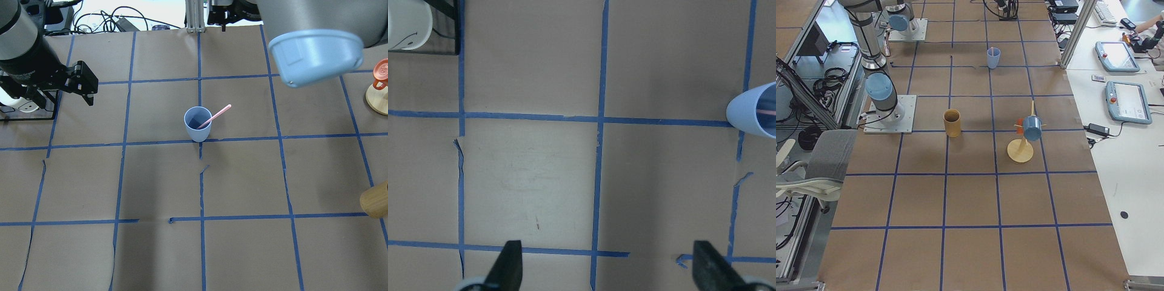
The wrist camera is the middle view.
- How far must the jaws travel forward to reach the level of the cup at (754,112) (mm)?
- Approximately 230 mm.
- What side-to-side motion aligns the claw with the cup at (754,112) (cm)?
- Roughly 21.7 cm to the right for the cup at (754,112).
